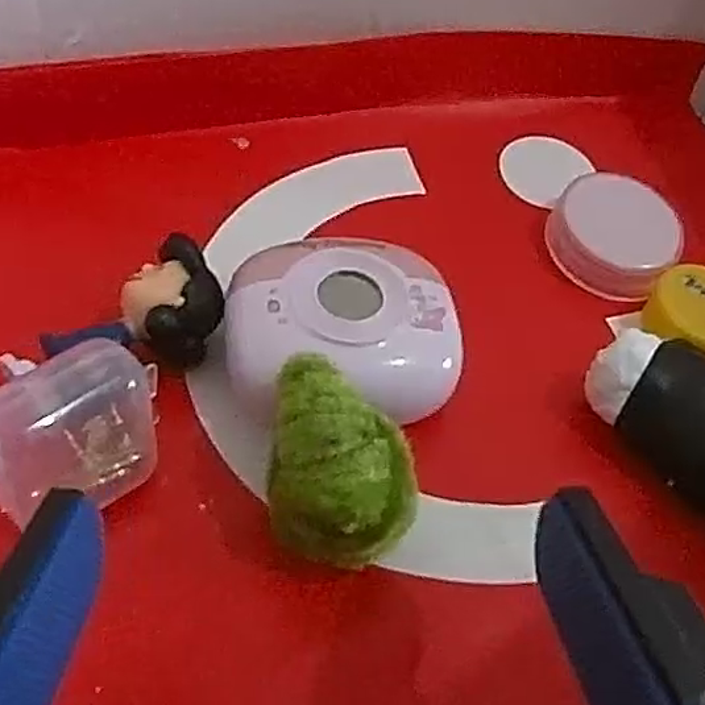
To reach the figurine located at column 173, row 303, the green yarn ball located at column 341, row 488 would have to move horizontally in the image, toward the left.
The answer for where the figurine is vertically in the image relative to the green yarn ball is up.
